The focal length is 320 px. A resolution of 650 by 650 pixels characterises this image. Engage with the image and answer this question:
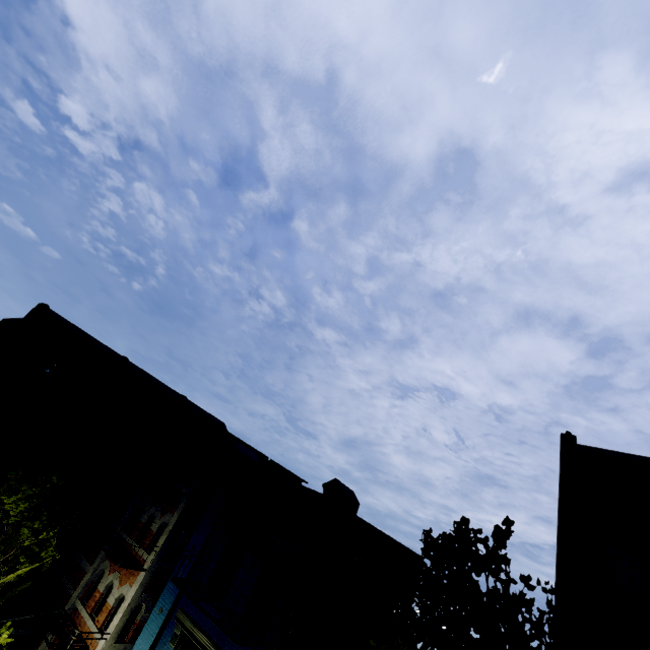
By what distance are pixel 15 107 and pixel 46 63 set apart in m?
12.7

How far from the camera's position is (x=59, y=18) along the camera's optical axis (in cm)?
7462

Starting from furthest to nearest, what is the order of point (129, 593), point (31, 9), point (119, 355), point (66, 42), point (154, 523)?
point (66, 42) → point (31, 9) → point (119, 355) → point (154, 523) → point (129, 593)

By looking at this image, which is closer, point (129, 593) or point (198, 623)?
point (198, 623)

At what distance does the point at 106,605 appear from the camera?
1210 centimetres

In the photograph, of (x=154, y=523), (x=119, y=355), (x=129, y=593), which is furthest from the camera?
(x=119, y=355)

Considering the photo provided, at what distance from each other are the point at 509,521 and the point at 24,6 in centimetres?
11921

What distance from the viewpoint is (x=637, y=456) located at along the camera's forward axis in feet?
25.4

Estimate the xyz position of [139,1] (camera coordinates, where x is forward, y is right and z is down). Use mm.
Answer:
(79750, -45482, -79376)

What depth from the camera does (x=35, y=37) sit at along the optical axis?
2918 inches

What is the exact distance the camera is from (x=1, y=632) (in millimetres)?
10625

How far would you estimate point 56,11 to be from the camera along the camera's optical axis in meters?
73.8

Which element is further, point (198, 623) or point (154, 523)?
point (154, 523)

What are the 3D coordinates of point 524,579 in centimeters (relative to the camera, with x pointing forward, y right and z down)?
(420, 258, 328)

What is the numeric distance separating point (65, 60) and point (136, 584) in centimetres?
11459

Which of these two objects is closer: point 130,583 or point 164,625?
point 164,625

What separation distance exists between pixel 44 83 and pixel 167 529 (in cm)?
11280

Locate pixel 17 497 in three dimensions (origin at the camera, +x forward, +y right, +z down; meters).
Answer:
(9.52, -9.00, 5.04)

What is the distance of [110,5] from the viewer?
77688 millimetres

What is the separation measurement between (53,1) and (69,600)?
4498 inches

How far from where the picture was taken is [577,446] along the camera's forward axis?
8.34 metres

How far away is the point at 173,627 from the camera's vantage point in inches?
404

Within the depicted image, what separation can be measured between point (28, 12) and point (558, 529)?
120m
